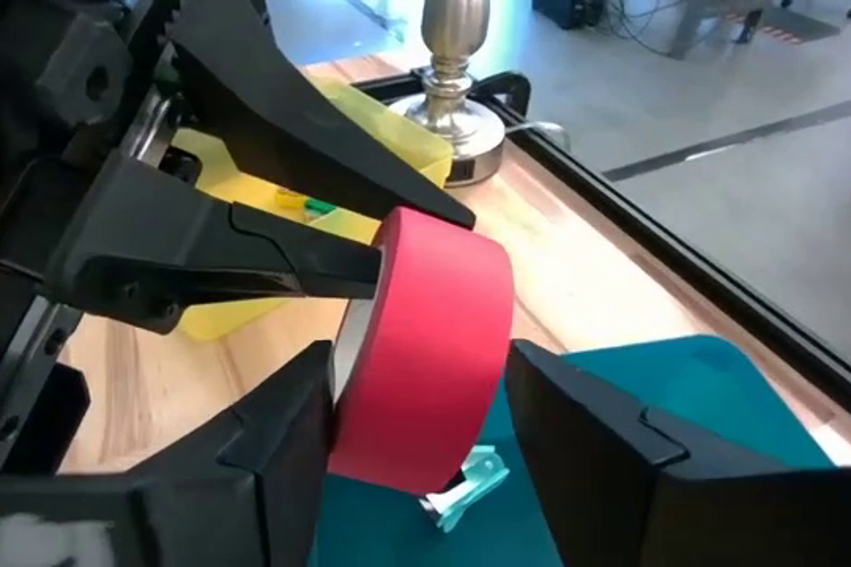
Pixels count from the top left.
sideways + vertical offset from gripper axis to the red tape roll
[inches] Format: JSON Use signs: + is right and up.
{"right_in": -0.1, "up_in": 0.5}

